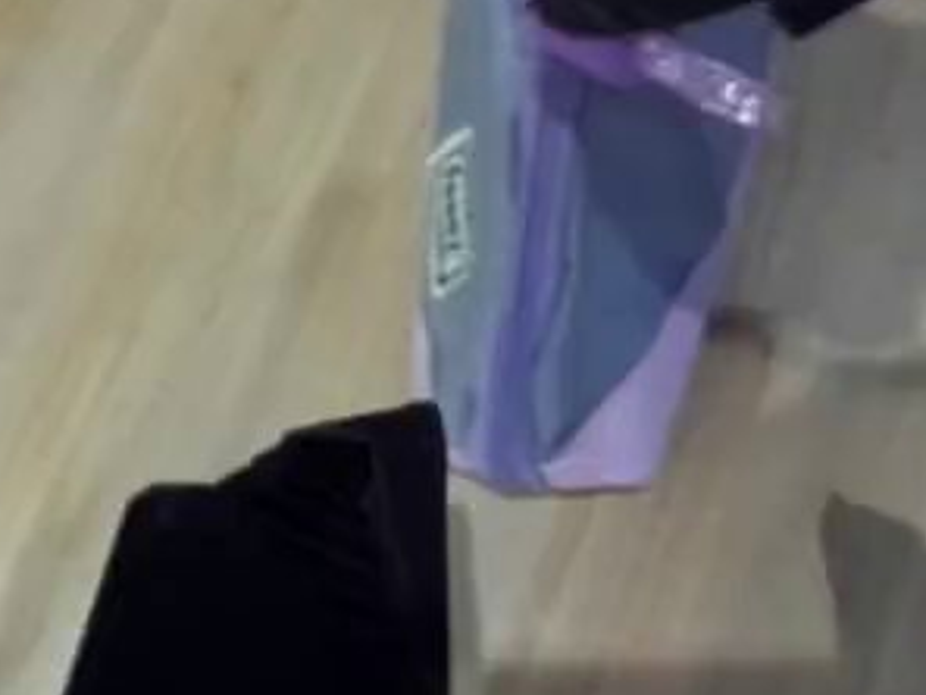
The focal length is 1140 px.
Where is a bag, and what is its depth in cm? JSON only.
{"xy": [599, 133], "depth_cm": 25.3}
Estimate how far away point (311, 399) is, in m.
0.337
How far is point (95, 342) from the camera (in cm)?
35.1
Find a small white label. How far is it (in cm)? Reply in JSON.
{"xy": [455, 252], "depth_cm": 29.1}
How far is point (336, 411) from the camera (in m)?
0.335
